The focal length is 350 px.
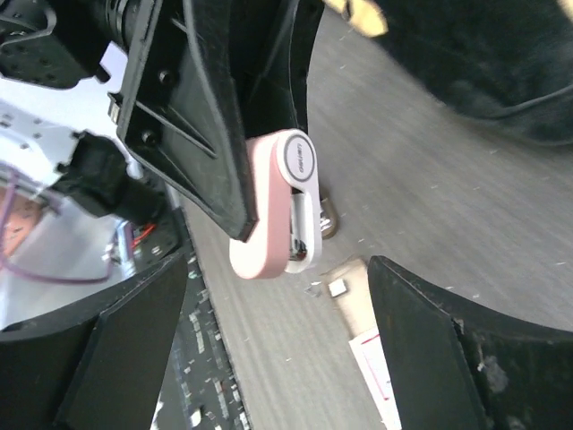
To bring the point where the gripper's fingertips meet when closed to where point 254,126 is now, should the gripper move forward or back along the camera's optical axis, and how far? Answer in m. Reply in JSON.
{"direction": "forward", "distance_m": 0.041}

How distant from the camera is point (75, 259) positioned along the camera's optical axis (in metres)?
0.62

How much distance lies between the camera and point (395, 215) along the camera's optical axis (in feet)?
1.03

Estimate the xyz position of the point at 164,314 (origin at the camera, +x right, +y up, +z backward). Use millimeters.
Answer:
(-41, -33, -121)

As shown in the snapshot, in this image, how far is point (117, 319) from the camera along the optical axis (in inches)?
3.43

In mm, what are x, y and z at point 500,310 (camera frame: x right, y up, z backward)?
(150, -63, -239)

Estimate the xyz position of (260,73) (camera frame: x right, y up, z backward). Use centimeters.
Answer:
(-1.1, 7.7, -18.6)

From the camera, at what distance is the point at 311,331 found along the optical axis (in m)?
0.31

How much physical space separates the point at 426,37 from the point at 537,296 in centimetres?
23.0

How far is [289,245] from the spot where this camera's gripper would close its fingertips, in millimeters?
9

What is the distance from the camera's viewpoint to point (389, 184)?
1.082 ft

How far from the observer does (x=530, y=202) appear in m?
0.26

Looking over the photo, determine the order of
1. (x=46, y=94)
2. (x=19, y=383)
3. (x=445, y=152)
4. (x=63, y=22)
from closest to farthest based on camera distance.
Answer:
(x=19, y=383) < (x=63, y=22) < (x=445, y=152) < (x=46, y=94)

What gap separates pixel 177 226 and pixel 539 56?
41.8cm

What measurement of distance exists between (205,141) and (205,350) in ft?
0.91

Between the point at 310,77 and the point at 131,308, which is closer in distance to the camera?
the point at 131,308

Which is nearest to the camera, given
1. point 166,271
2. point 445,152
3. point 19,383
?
point 19,383

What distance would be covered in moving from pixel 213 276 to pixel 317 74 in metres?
0.29

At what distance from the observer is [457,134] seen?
1.024 ft

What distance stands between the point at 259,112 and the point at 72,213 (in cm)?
67.2

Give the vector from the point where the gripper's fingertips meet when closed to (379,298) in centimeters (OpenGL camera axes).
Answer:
(3.9, -1.3, 1.5)

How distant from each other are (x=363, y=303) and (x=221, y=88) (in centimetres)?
21.5

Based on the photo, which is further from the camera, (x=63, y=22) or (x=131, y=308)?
(x=63, y=22)

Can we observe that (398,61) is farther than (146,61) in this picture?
Yes

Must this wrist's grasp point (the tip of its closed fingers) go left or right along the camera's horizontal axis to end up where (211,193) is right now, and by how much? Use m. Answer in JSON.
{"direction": "left", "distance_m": 0.028}

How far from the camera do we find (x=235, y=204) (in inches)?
5.72

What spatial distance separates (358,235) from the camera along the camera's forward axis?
0.33 m
